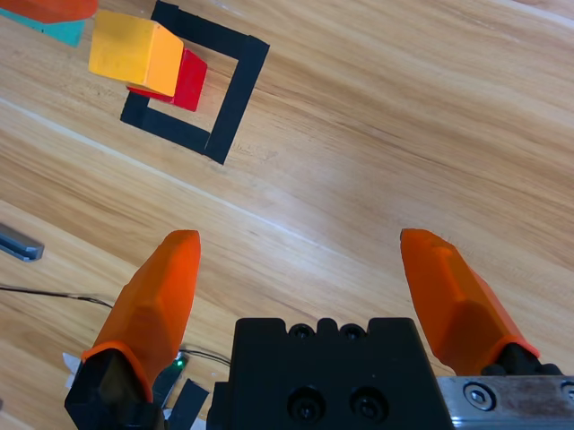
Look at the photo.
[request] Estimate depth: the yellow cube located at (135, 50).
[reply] About 212 millimetres.
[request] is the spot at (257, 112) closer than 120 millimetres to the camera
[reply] no
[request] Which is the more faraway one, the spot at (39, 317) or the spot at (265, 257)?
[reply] The spot at (39, 317) lies farther out.
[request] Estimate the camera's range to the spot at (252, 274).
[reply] The camera is 308 millimetres from the spot at (252, 274).
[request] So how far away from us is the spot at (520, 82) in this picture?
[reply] Looks like 251 millimetres.
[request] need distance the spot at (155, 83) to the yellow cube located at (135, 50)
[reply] Estimated: 21 millimetres.
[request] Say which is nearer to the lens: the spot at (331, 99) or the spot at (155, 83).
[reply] That would be the spot at (155, 83).
